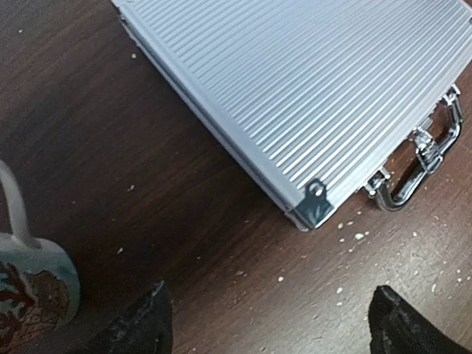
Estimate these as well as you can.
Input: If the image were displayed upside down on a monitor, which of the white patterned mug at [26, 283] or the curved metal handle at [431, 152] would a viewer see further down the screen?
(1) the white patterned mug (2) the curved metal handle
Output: 2
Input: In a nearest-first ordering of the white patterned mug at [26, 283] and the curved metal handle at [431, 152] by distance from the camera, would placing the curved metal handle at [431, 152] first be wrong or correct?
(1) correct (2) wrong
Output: 2
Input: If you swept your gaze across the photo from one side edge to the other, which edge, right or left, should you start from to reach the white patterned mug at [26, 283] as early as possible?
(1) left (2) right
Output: 1
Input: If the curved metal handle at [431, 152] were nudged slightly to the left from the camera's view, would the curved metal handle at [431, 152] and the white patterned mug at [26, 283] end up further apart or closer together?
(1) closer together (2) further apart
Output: 1
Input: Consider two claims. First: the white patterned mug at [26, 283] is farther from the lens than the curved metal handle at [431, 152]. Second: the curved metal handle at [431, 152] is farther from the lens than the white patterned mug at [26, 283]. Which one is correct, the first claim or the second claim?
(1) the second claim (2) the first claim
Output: 1
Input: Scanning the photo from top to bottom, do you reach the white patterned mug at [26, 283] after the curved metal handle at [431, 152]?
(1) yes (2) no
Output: 1
